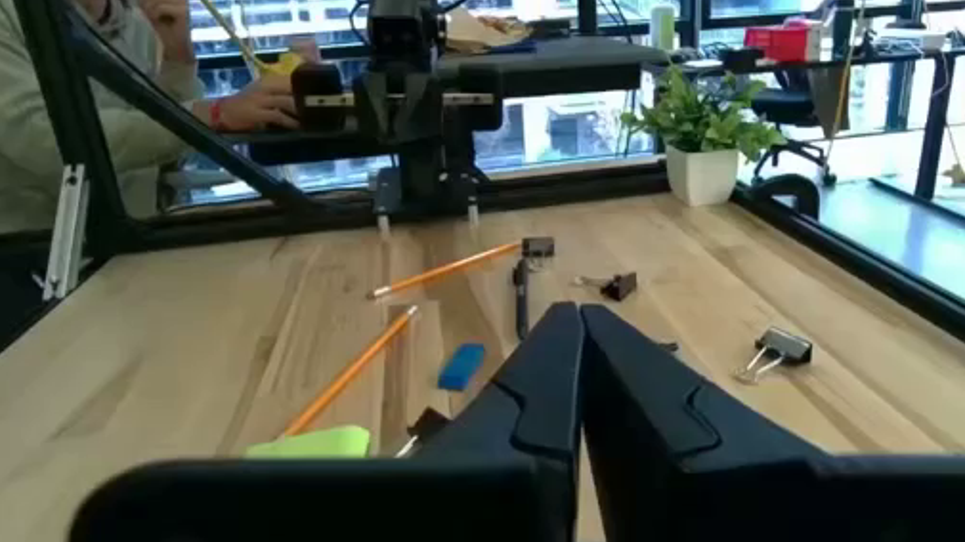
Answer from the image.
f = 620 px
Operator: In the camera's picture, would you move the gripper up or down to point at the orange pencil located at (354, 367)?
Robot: down
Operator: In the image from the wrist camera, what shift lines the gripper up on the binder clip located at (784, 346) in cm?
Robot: 17.0 centimetres to the right; 17.9 centimetres down
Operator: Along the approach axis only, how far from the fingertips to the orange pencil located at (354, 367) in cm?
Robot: ~29.1 centimetres
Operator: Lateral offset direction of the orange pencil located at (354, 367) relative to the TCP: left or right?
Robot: left
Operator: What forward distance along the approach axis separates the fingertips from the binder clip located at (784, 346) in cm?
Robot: ~28.3 centimetres
